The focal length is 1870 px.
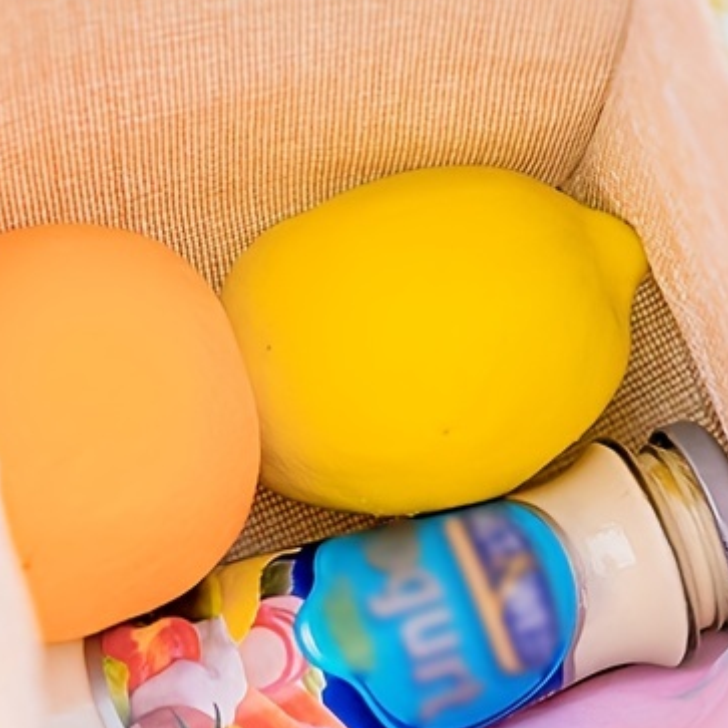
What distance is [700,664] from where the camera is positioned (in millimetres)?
546

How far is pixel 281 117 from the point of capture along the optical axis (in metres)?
0.58

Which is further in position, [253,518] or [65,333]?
[253,518]

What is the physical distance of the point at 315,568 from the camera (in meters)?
0.53

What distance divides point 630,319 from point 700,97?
0.38 feet

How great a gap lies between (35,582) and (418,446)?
0.37ft

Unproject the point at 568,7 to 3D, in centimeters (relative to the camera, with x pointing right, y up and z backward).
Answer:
(6, 10, -54)

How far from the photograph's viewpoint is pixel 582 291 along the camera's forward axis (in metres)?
0.54

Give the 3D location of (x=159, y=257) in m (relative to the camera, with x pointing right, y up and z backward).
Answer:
(-0.06, 0.03, -0.54)

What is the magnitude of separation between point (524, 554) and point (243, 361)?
101mm

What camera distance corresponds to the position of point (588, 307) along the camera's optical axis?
1.76 ft

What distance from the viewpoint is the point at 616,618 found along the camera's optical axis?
0.53 meters

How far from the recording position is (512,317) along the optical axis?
0.53 meters

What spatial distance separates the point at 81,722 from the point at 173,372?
10cm

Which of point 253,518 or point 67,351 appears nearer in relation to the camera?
point 67,351

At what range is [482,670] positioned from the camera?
1.69ft

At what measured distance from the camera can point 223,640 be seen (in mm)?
528

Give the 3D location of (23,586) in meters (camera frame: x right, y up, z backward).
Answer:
(-0.07, -0.05, -0.39)

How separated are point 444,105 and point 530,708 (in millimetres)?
184

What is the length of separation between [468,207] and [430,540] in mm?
99
